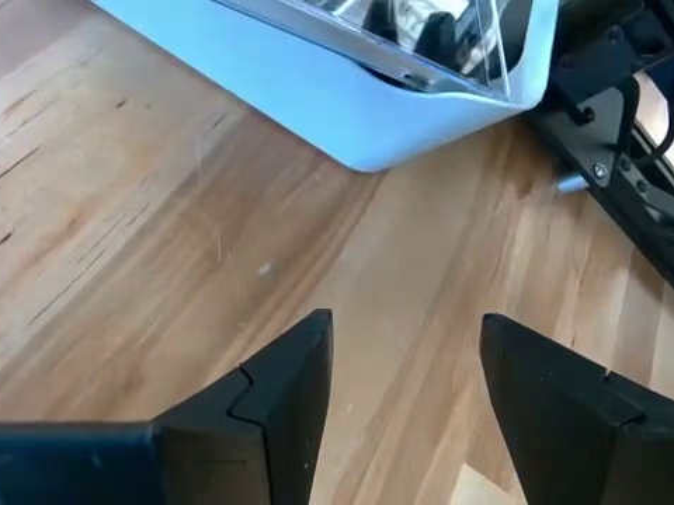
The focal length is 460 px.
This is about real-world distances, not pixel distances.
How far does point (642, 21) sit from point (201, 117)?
0.628 ft

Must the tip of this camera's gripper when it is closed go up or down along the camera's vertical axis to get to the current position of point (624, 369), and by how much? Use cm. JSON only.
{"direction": "down", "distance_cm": 4.2}

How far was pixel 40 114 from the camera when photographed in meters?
0.127

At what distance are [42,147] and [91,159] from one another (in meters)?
0.011

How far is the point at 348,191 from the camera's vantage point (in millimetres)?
168

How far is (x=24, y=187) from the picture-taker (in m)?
0.122

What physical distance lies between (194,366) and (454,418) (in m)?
0.099

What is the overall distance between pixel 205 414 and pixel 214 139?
105 millimetres

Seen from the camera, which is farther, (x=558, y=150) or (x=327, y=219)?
(x=558, y=150)

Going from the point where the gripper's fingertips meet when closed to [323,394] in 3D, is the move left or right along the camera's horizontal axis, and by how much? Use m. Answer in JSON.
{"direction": "left", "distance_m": 0.022}

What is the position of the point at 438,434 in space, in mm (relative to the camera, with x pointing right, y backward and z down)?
(38, -165, 68)

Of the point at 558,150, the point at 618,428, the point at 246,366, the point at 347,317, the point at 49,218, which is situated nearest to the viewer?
the point at 618,428

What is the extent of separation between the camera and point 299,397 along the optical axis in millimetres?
76

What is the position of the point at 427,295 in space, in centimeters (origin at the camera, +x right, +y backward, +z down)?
(3.6, -17.6, 1.7)

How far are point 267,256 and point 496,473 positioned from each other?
0.409 ft

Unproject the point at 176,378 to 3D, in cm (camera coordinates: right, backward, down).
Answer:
(-4.3, -12.6, 3.4)

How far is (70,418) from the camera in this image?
0.114m

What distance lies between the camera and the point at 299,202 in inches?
6.21

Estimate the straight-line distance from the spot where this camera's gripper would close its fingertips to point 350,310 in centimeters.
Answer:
5.3

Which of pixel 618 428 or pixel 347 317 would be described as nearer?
pixel 618 428

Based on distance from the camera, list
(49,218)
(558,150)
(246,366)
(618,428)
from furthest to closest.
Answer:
(558,150) > (49,218) > (246,366) > (618,428)

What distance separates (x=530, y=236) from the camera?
21.3cm

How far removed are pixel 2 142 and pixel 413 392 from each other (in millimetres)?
144

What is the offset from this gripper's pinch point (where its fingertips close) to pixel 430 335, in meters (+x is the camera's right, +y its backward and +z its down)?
(0.017, -0.065, 0.012)

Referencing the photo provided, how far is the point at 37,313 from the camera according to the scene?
4.53 inches

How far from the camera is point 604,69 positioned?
0.675 feet

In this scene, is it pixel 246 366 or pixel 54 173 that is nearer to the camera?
pixel 246 366
